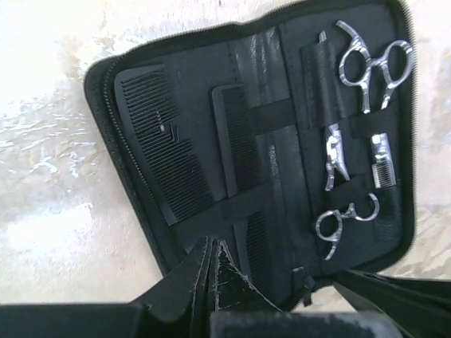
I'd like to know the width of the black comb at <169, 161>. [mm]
approx. 29 mm

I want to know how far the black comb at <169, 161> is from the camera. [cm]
approx. 19.5 cm

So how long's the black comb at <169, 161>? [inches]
approx. 3.7 in

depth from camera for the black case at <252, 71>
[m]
approx. 0.195 m

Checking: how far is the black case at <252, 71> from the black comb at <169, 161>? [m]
approx. 0.077 m

